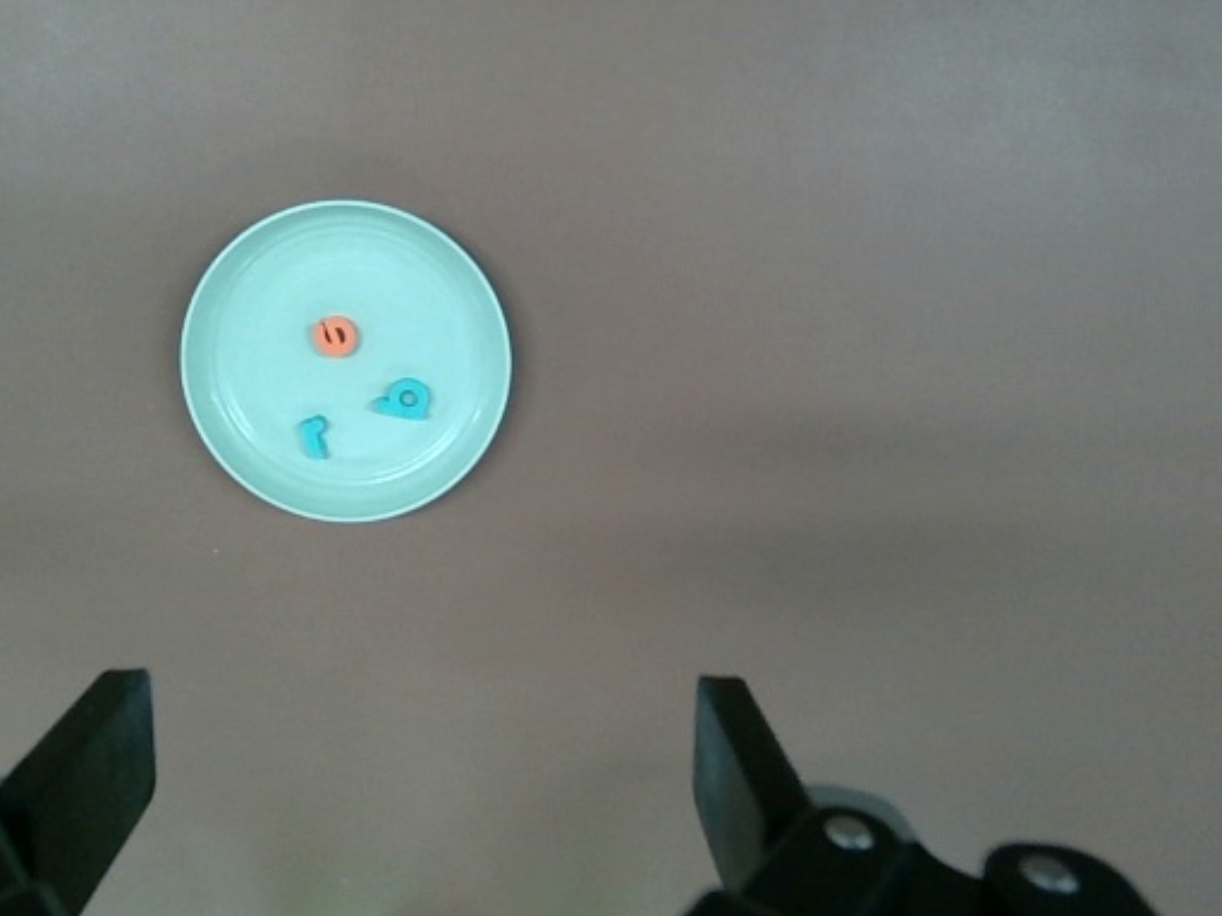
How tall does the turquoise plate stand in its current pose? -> 2.0 cm.
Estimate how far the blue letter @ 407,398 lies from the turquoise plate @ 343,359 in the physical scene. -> 4.7 cm.
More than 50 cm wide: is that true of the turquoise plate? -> No.
